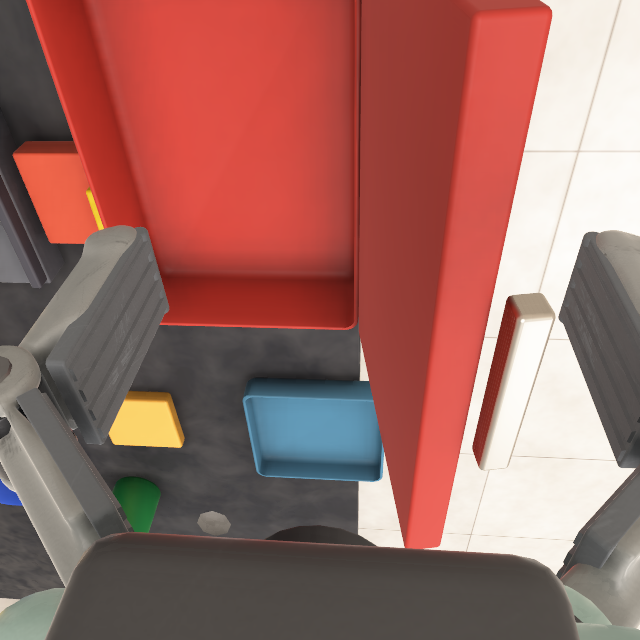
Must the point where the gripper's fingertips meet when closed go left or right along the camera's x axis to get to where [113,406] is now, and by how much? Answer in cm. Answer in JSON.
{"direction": "left", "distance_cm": 5.1}

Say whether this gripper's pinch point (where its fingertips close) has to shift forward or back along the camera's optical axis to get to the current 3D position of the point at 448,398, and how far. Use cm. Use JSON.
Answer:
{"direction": "forward", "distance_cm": 6.9}

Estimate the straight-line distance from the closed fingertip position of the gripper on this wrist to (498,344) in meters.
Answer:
0.073

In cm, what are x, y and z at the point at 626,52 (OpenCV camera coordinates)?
(52.4, -45.8, 97.9)

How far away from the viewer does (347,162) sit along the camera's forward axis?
1.235 ft

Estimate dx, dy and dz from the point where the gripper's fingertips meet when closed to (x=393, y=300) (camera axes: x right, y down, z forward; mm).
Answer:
(23, 3, 112)

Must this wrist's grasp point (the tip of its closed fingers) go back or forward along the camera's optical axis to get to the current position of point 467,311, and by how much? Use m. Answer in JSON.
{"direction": "forward", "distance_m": 0.041}

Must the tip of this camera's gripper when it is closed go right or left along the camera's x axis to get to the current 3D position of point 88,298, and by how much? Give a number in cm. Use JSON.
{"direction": "left", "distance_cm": 5.4}

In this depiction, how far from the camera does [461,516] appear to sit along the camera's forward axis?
202.5cm

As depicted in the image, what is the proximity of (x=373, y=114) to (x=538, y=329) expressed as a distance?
0.438 feet

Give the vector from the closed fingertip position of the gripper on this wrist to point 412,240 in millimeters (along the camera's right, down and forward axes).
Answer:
(23, -16, 64)

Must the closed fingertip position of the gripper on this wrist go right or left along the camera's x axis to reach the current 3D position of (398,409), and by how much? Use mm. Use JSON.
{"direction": "right", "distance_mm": 27}

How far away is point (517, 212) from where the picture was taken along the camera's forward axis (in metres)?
1.201

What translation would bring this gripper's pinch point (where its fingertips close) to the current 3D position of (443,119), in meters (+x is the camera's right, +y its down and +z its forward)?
(0.023, -0.040, 0.013)

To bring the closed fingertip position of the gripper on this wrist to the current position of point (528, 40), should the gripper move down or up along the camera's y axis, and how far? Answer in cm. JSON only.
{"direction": "up", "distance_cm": 4.9}

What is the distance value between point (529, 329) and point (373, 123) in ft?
0.433

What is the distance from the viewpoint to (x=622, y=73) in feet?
3.287

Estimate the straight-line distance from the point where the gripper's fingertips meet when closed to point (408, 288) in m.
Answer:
0.082

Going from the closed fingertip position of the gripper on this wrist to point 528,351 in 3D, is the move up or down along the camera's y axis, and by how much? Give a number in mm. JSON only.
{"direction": "down", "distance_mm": 22}

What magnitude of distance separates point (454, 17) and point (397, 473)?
0.681 ft
